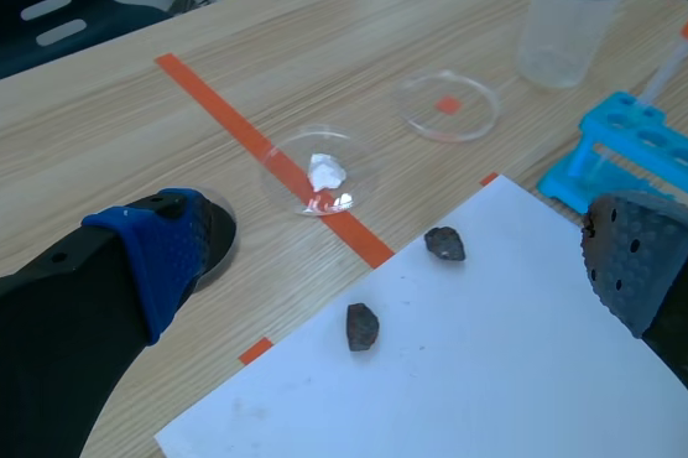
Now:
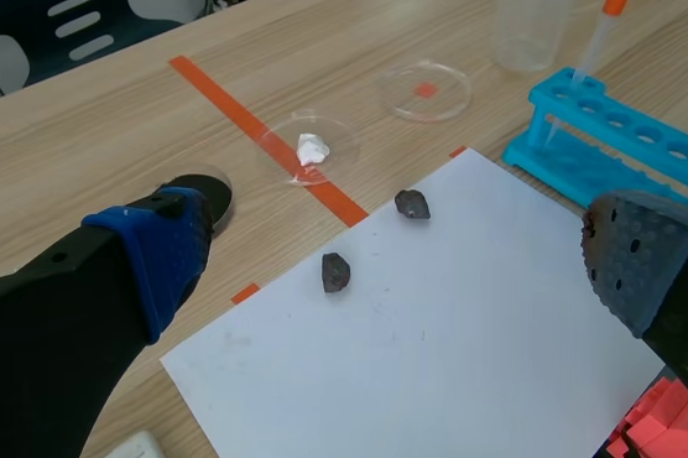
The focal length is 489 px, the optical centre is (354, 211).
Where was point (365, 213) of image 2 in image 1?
[391, 251]
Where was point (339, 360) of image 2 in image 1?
[372, 438]
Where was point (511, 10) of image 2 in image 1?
[545, 21]
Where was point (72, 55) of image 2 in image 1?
[39, 40]
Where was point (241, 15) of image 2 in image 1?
[234, 10]
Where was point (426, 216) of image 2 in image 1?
[461, 257]
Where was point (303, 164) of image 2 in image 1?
[317, 189]
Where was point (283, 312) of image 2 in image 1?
[302, 375]
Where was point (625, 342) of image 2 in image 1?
out of view
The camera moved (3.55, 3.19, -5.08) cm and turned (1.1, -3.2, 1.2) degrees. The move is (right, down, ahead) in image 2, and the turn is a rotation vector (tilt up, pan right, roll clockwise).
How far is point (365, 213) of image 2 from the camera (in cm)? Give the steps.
Match in image 1: (391, 251)
Lens distortion: small
With the camera's turn undone = (391, 251) rotated by (-1.1, 3.2, -1.2) degrees = (420, 260)
Disparity in x = 420 − 365 = 55 px
Pixels from centre = 420 − 354 = 66 px
Depth = (focal length × move right − pixels from centre × move ahead) / disparity = (489 × 3.55 − 66 × (-5.08)) / 55 = (1735.95 − (-335.28)) / 55 = 2071.23 / 55 = 37.7 cm
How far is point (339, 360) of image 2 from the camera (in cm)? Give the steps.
Match in image 1: (372, 438)
Lens distortion: small
With the camera's turn undone = (372, 438) rotated by (-1.1, 3.2, -1.2) degrees = (405, 450)
Disparity in y = 450 − 360 = 90 px
Pixels from centre = 450 − 211 = 239 px
Depth = (focal length × move down − pixels from centre × move ahead) / disparity = (489 × 3.19 − 239 × (-5.08)) / 90 = (1559.91 − (-1214.12)) / 90 = 2774.03 / 90 = 30.8 cm
